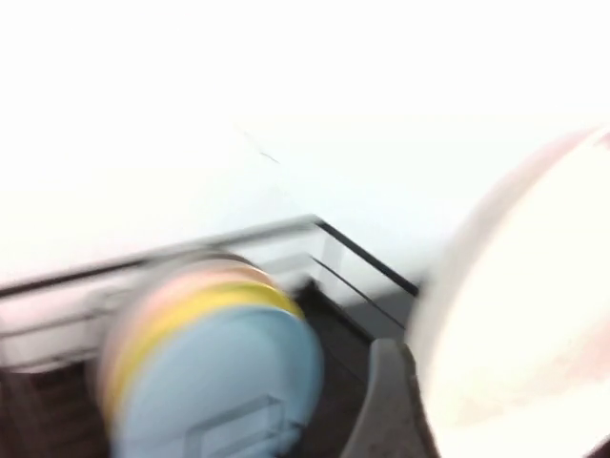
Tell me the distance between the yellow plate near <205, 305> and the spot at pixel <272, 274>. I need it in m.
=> It comes to 0.293 m.
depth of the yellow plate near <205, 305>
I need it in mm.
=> Looks like 484 mm.
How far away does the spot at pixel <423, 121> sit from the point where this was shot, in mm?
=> The camera is 789 mm from the spot at pixel <423, 121>.
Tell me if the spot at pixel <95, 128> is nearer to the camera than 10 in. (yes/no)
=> No
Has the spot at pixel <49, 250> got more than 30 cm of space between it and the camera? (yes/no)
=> Yes
